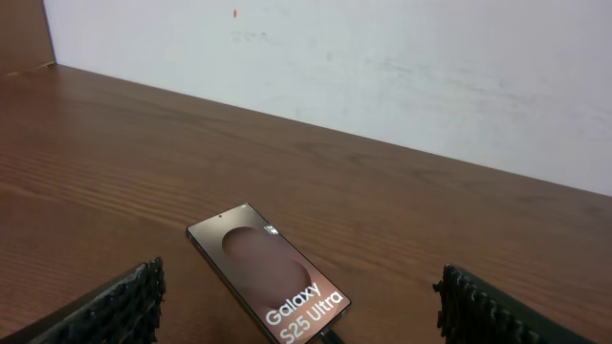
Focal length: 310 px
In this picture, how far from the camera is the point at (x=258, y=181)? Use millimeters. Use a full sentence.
The point at (x=258, y=181) lies at roughly 420 mm from the camera.
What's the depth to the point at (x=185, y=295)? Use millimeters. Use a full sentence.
The camera is separated from the point at (x=185, y=295) by 259 mm.
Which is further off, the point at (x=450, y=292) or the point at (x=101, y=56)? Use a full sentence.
Of the point at (x=450, y=292) and the point at (x=101, y=56), the more distant from the viewpoint is the point at (x=101, y=56).
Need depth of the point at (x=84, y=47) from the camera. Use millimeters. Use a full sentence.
From where the picture was taken, the point at (x=84, y=47) is about 573 mm away.
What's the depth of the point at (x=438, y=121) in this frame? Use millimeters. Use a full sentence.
In this image, the depth of the point at (x=438, y=121) is roughly 596 mm.
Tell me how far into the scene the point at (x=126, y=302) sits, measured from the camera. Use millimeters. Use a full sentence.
The point at (x=126, y=302) has a depth from the camera of 75 mm.
